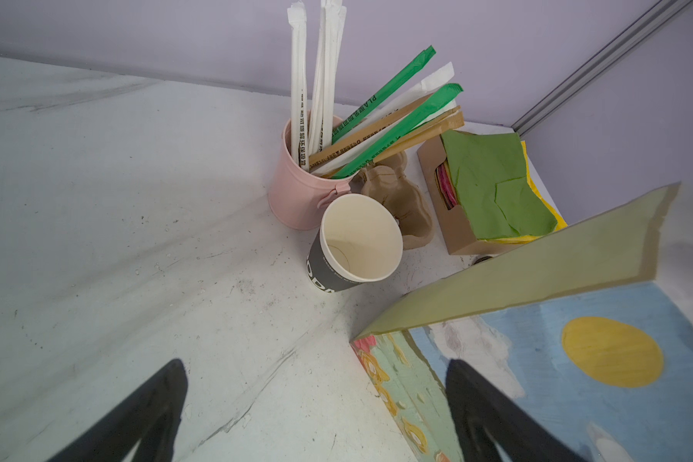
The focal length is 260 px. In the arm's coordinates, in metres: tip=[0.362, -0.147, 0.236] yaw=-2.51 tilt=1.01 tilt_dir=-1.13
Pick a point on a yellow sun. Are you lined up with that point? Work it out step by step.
Yellow sun: at (617, 355)
Where the gripper would land if lowered vertically: (256, 383)
Gap right in the image ≈ 0.127 m
Gap up in the image ≈ 0.008 m
Image right, in the arm's axes = (cos(yaw), sin(yaw)) = (cos(-2.51), sin(-2.51)) = (-0.807, -0.590)
Image up, in the arm's axes = (-sin(yaw), cos(yaw)) = (0.590, -0.807)
Move = gap right · image right + gap up · image up = 0.127 · (-0.807, -0.590) + 0.008 · (0.590, -0.807) = (-0.098, -0.081) m
New position = tip + move = (0.362, -0.147) + (-0.098, -0.081) = (0.264, -0.228) m
Length of the move = √((-0.098)² + (-0.081)²) = 0.127 m
Lined up (within 0.02 m)? 0.127 ≥ 0.02, so no
